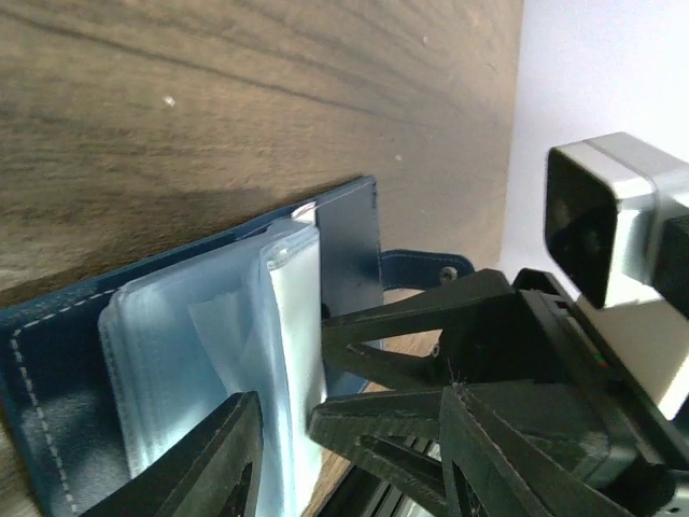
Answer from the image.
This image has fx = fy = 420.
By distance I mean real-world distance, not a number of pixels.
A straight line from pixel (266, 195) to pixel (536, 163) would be 63.6cm long.
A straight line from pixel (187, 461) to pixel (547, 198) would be 13.3cm long.
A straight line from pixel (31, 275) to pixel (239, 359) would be 4.8cm long.
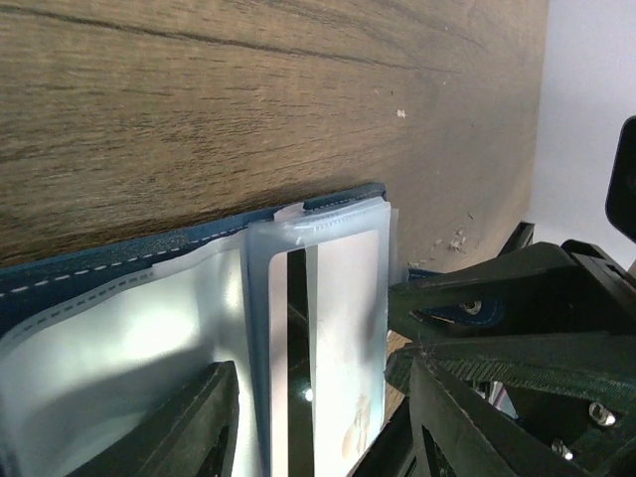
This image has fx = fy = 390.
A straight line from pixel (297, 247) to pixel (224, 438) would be 4.7cm long.
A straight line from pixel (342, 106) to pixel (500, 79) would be 25.7cm long.
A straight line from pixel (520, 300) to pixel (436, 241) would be 8.5cm long.
